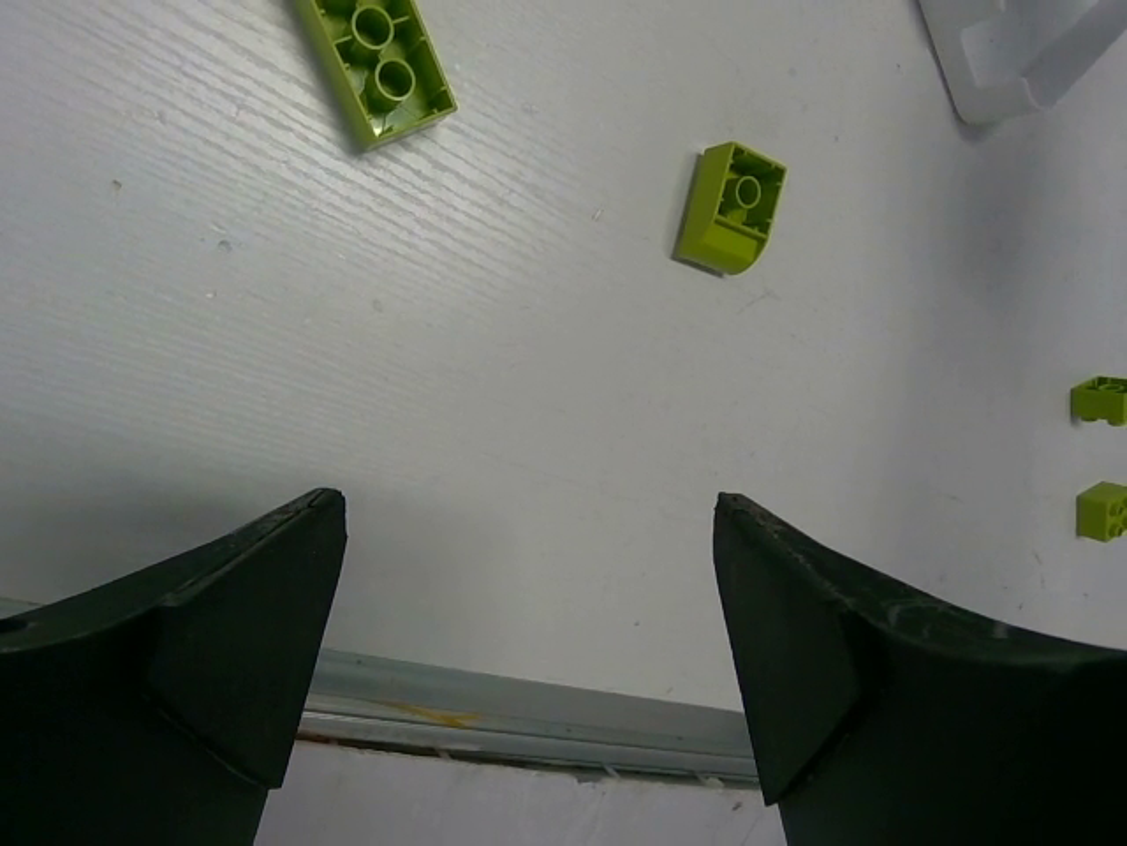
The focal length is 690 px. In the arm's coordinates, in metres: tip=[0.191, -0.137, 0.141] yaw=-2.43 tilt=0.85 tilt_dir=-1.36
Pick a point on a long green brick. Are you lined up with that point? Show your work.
Long green brick: at (374, 62)
Going straight down, the gripper lands at: (373, 423)
Gap right in the image ≈ 0.001 m
Gap up in the image ≈ 0.123 m
Image right, in the arm's axes = (cos(yaw), sin(yaw)) = (cos(-2.43), sin(-2.43)) = (-0.757, -0.653)
Image up, in the arm's axes = (-sin(yaw), cos(yaw)) = (0.653, -0.757)
Move = gap right × image right + gap up × image up = 0.001 × (-0.757, -0.653) + 0.123 × (0.653, -0.757) = (0.080, -0.094) m
Target = tip + move = (0.191, -0.137) + (0.080, -0.094) = (0.271, -0.231) m
Distance to move = √(0.080² + (-0.094)²) = 0.123 m
Lined up (within 0.02 m)? 0.123 ≥ 0.02, so no
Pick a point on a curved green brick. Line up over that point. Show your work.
Curved green brick: at (733, 208)
Going straight down, the gripper lands at: (373, 423)
Gap right in the image ≈ 0.150 m
Gap up in the image ≈ 0.085 m
Image right, in the arm's axes = (cos(yaw), sin(yaw)) = (cos(-2.43), sin(-2.43)) = (-0.757, -0.653)
Image up, in the arm's axes = (-sin(yaw), cos(yaw)) = (0.653, -0.757)
Move = gap right × image right + gap up × image up = 0.150 × (-0.757, -0.653) + 0.085 × (0.653, -0.757) = (-0.058, -0.162) m
Target = tip + move = (0.191, -0.137) + (-0.058, -0.162) = (0.133, -0.299) m
Distance to move = √((-0.058)² + (-0.162)²) = 0.172 m
Lined up to begin with (within 0.02 m)? 0.172 ≥ 0.02, so no
